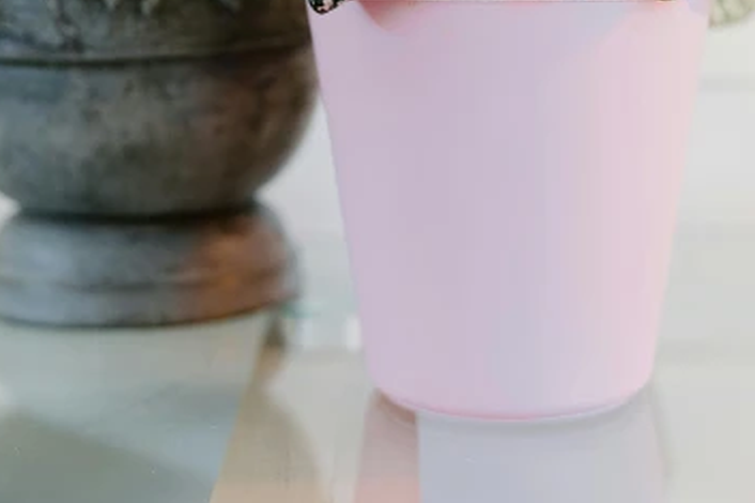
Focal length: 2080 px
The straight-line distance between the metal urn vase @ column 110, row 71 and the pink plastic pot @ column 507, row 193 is 19.0 centimetres.
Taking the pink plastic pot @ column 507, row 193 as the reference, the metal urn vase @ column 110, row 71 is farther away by 11.7 centimetres.
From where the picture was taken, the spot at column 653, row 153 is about 67.4 centimetres away.
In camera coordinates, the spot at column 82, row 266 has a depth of 79.2 centimetres.
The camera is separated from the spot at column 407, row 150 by 66.3 centimetres.
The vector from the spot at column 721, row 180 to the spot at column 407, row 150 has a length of 34.3 centimetres.
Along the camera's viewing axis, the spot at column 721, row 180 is 97.5 centimetres out.
